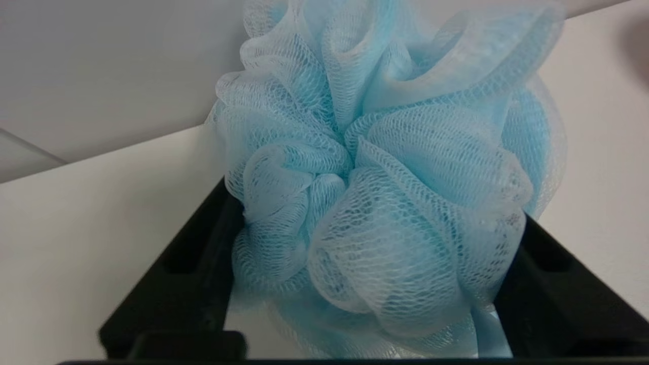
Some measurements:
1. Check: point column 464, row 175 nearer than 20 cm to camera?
Yes
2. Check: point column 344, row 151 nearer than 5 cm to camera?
No
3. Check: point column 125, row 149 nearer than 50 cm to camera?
Yes
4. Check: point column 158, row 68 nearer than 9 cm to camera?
No
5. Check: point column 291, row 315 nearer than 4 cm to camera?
No
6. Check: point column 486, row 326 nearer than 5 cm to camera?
No
